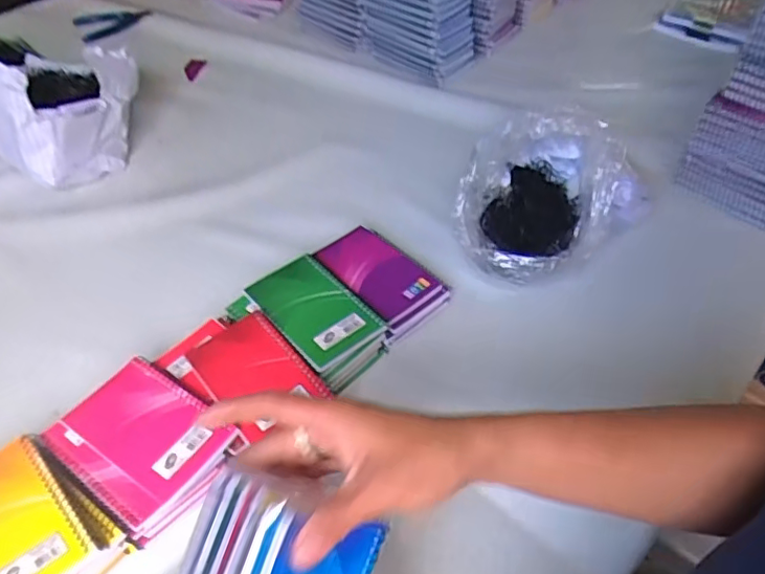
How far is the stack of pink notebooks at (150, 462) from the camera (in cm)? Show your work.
Edge pixels: (98, 387), (201, 497)
Real span ≈ 12.8 cm
Apparent span = √((201 - 98)² + (497 - 387)²) = 151 px
Focal length ≈ 600 px
Depth = focal length × real span / apparent span = 600 × 12.8 / 151 = 50.9 cm
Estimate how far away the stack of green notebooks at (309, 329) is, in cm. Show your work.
Edge pixels: (259, 279), (362, 374)
Real span ≈ 14.0 cm
Apparent span = √((362 - 259)² + (374 - 279)²) = 140 px
Depth = focal length × real span / apparent span = 600 × 14.0 / 140 = 60.0 cm
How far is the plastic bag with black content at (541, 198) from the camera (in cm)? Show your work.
Edge pixels: (456, 200), (649, 200)
Real span ≈ 20.3 cm
Apparent span = 649 - 456 = 193 px
Depth = focal length × real span / apparent span = 600 × 20.3 / 193 = 63.1 cm
